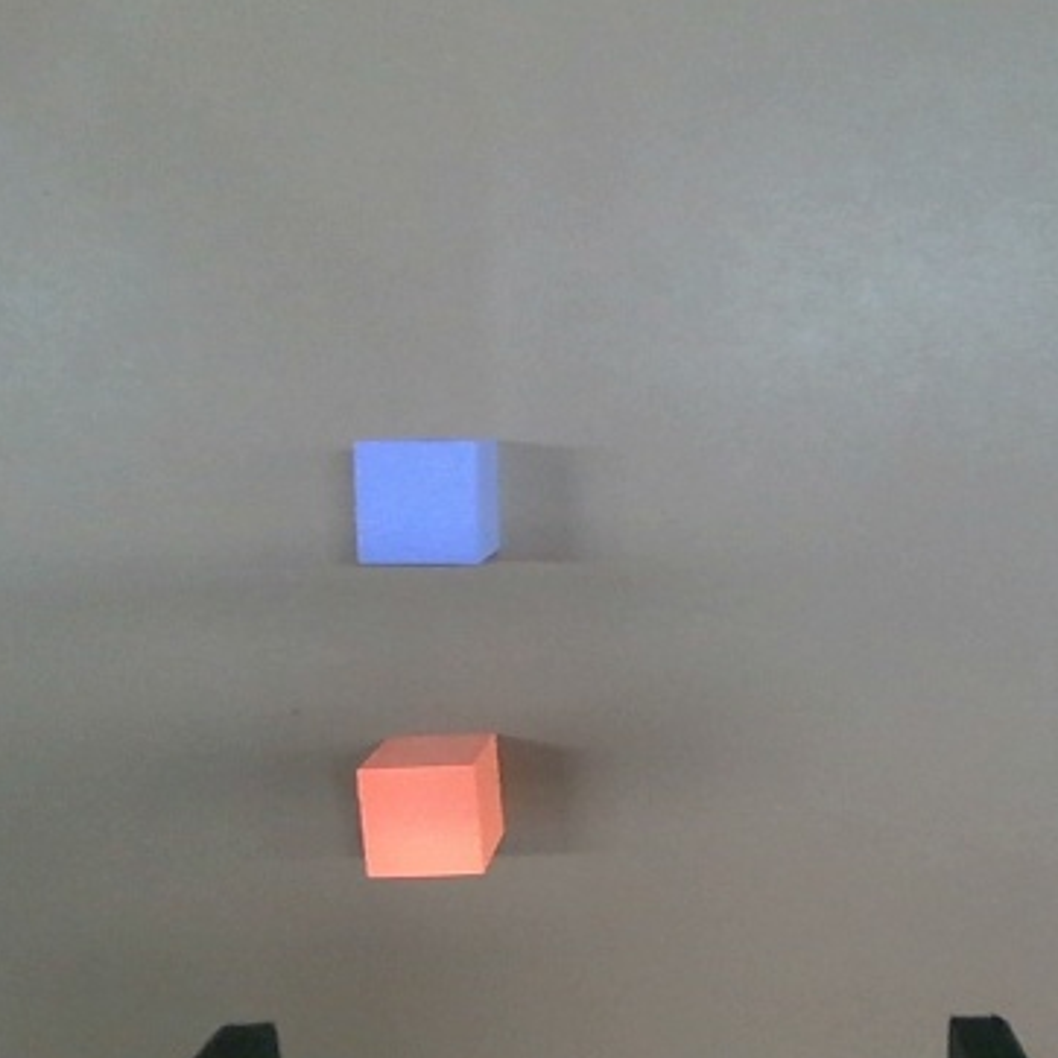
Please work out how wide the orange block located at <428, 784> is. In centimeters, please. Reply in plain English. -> The real-world width of the orange block located at <428, 784> is close to 7.3 cm.
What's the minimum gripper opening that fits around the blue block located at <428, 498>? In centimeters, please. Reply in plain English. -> To fit around the blue block located at <428, 498>, the fingers should spread 6.9 cm.
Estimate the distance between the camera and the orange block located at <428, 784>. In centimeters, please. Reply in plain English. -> The orange block located at <428, 784> sits 59.0 cm from the camera.
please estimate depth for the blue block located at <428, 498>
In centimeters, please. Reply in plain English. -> By my estimate, the blue block located at <428, 498> is 55.7 cm from the camera.
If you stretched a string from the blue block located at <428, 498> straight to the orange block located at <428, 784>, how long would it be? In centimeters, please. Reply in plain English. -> The distance of the blue block located at <428, 498> from the orange block located at <428, 784> is about 14.9 cm.
